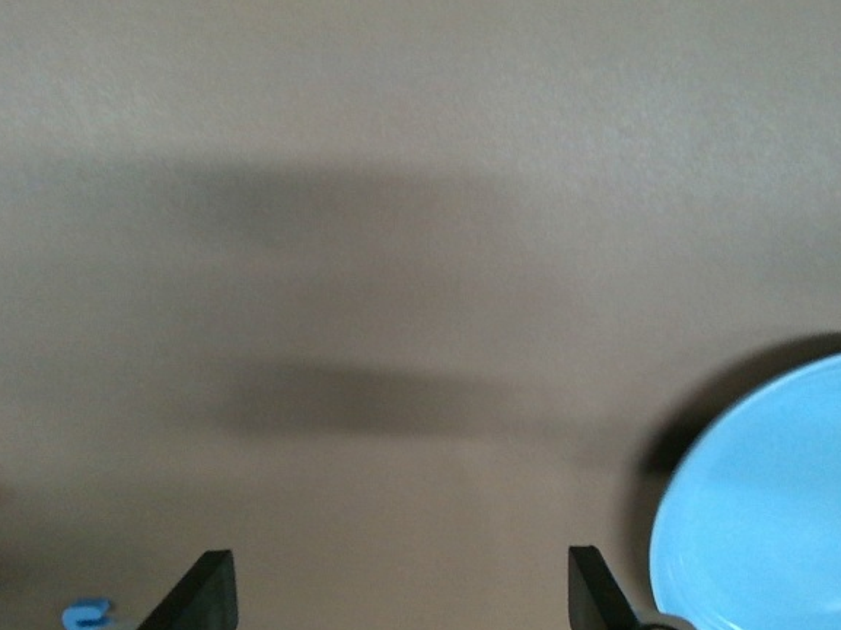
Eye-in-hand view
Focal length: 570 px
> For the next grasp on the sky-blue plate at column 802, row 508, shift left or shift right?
right
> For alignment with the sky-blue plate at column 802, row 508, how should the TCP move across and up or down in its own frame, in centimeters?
right 18.9 and down 3.0
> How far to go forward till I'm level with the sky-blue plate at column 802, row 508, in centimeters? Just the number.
10.5
